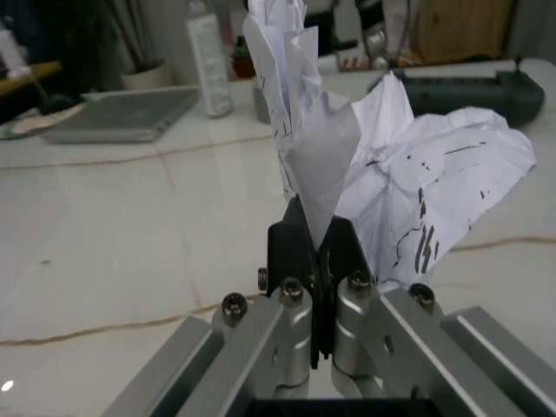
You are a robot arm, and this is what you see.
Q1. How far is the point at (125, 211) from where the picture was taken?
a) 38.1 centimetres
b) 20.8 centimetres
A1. a

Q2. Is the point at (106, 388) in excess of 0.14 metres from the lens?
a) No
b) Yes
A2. b

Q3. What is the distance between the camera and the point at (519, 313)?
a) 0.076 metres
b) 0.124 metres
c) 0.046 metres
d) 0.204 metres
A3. d

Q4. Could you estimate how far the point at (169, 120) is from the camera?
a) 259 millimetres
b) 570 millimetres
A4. b

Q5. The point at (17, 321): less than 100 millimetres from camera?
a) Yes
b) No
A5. b

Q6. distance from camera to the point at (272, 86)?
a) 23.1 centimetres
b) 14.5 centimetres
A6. b

